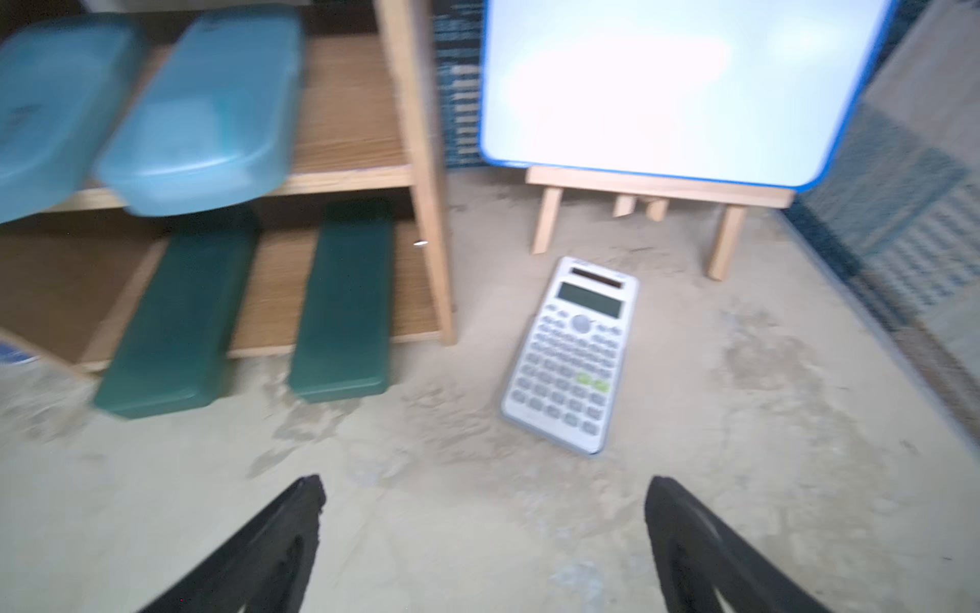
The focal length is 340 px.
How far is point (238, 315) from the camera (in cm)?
31.8
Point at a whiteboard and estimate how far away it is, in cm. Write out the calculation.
Position in the image: (662, 85)
Edge pixels: (482, 94), (856, 94)
Apparent size = 856 - 482 = 374 px
Physical size: about 29.9 cm
Distance = focal length * physical size / apparent size = 340 * 29.9 / 374 = 27.2 cm
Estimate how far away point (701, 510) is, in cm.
7.9
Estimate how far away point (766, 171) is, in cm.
29.9
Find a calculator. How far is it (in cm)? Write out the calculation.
Position in the image: (572, 356)
Edge pixels: (524, 339), (621, 369)
Apparent size = sqrt((621 - 524)^2 + (369 - 339)^2) = 102 px
Physical size: about 8.5 cm
Distance = focal length * physical size / apparent size = 340 * 8.5 / 102 = 28.3 cm
